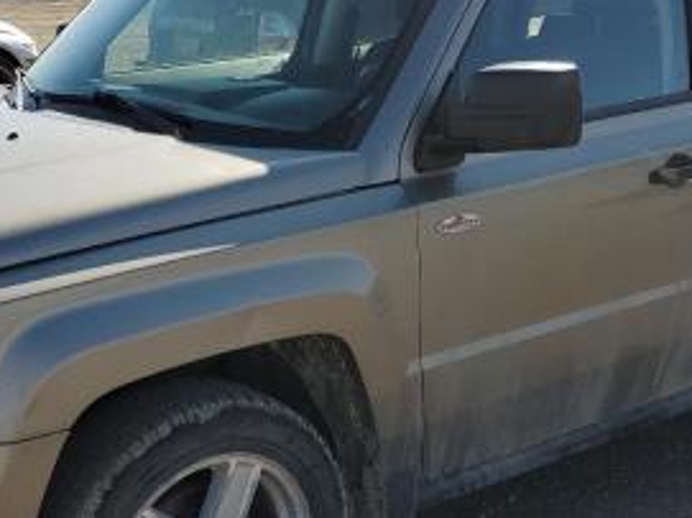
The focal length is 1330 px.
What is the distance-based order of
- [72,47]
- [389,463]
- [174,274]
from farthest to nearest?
[72,47] → [389,463] → [174,274]

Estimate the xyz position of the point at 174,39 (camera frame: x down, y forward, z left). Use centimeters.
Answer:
(-64, 392, 50)

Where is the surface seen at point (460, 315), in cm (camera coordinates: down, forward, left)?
(14, 332, -28)

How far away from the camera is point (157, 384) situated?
2884 millimetres

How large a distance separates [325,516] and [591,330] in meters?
0.97

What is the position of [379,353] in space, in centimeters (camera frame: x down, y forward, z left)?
(22, 315, -8)

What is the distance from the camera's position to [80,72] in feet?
12.8

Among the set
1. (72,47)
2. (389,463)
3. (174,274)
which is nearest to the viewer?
(174,274)

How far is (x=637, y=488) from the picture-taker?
4.39 meters

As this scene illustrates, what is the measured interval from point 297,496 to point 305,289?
0.53 m

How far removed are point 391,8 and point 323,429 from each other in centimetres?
108

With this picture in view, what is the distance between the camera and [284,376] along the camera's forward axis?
3.20 meters

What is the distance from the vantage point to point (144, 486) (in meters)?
2.80

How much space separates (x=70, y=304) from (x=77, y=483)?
0.38 meters

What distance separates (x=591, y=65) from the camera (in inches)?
144

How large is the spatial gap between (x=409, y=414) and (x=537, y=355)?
461 millimetres

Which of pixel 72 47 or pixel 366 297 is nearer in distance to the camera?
pixel 366 297

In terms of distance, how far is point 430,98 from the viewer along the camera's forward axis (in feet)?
10.6

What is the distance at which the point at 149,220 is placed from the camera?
2.81 meters

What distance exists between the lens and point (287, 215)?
118 inches

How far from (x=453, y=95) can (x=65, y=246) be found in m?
1.08

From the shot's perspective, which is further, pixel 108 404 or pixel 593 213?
pixel 593 213
